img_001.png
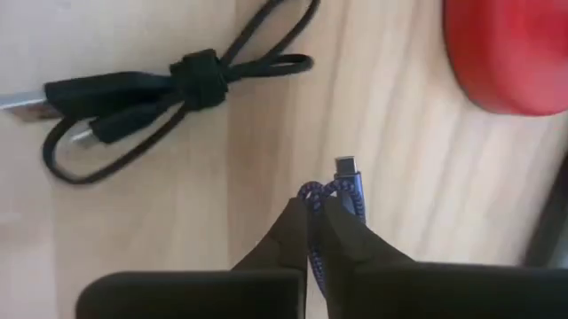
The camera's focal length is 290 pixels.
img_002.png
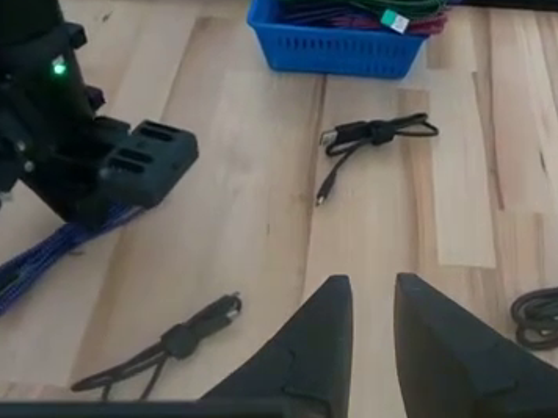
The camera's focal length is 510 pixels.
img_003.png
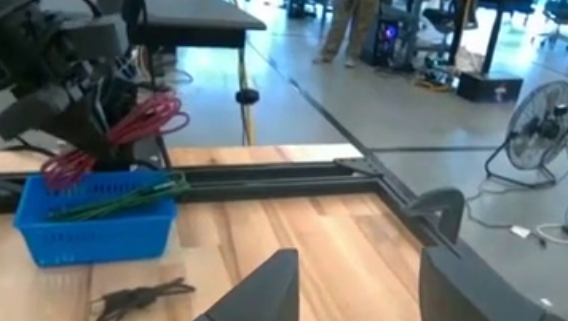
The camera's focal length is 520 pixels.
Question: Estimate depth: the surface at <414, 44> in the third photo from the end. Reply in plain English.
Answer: The surface at <414, 44> in the third photo from the end appears at a camera distance of 156 mm.

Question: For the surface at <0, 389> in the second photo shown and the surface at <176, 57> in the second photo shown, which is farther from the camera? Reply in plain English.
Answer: Out of the surface at <0, 389> in the second photo shown and the surface at <176, 57> in the second photo shown, the one further from the camera is the surface at <176, 57> in the second photo shown.

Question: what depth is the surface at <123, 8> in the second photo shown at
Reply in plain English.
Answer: The surface at <123, 8> in the second photo shown sits 537 mm from the camera.

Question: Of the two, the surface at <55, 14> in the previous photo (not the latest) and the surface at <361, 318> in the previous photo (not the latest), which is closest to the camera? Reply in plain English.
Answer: Between the surface at <55, 14> in the previous photo (not the latest) and the surface at <361, 318> in the previous photo (not the latest), the lens is nearest to the surface at <55, 14> in the previous photo (not the latest).

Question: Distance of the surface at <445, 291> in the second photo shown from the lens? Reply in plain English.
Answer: The surface at <445, 291> in the second photo shown lies at roughly 341 mm from the camera.

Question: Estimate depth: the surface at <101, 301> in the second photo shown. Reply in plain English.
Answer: From where the picture was taken, the surface at <101, 301> in the second photo shown is about 354 mm away.

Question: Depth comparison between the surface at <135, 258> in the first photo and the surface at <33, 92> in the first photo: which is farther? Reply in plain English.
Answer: In terms of distance to the camera, between the surface at <135, 258> in the first photo and the surface at <33, 92> in the first photo the larger belongs to the surface at <135, 258> in the first photo.

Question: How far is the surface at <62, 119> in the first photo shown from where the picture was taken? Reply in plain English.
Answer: The surface at <62, 119> in the first photo shown has a depth from the camera of 102 mm.

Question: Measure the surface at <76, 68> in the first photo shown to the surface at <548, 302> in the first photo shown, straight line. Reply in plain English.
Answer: Measured point to point, the surface at <76, 68> in the first photo shown and the surface at <548, 302> in the first photo shown are 138 mm apart.

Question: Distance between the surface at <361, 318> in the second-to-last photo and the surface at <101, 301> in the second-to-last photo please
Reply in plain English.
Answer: The direct distance between the surface at <361, 318> in the second-to-last photo and the surface at <101, 301> in the second-to-last photo works out to 175 mm.

